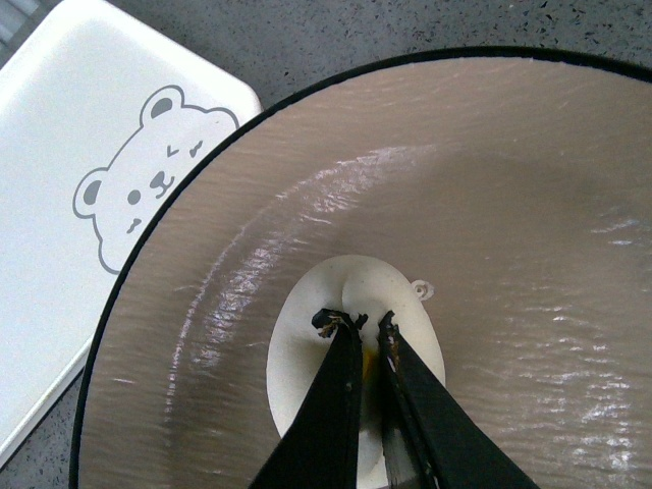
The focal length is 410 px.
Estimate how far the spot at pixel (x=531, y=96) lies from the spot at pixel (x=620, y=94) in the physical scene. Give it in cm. 2.2
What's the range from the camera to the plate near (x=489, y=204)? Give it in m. 0.132
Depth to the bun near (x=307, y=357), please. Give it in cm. 9.8
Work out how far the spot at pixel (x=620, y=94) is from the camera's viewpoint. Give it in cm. 10.5
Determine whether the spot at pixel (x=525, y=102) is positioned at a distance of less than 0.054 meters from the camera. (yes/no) no
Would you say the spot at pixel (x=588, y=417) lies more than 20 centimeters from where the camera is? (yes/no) no
